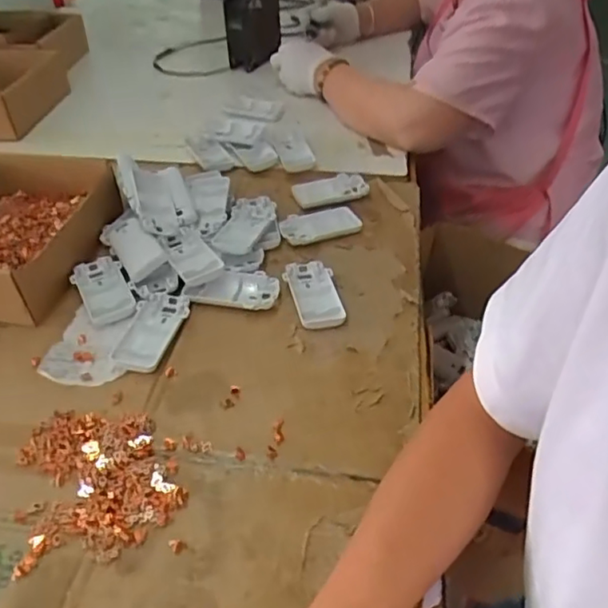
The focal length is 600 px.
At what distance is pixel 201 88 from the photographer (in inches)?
35.74

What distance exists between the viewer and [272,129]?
81.1cm

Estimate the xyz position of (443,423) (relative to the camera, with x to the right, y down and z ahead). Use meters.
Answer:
(0.103, 0.088, 0.439)

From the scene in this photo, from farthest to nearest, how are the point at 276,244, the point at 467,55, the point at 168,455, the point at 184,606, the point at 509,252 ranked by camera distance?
1. the point at 509,252
2. the point at 467,55
3. the point at 276,244
4. the point at 168,455
5. the point at 184,606

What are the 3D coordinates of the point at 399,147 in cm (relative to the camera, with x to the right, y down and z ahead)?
(12.7, -20.9, 79.1)

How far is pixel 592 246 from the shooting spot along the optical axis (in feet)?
1.05

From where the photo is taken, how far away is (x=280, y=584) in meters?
0.41

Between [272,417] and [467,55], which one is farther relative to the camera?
[467,55]

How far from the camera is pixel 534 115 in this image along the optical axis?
827mm

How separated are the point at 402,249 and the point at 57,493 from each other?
0.42m

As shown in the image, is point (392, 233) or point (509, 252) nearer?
point (392, 233)

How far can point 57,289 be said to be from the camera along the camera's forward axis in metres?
0.62

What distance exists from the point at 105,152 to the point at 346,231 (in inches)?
17.08

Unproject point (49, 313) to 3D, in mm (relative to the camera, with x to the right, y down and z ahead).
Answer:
(-256, 10, 606)

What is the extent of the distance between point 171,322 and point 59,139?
1.372 feet

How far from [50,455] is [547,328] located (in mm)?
382

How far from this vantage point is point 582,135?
2.935 feet

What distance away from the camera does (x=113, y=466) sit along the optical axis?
18.46 inches

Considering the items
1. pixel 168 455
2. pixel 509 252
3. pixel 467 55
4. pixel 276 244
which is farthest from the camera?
pixel 509 252

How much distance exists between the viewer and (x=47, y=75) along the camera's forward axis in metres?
0.93

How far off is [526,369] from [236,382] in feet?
0.83

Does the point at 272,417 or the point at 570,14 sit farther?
the point at 570,14

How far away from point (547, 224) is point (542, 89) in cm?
23.1
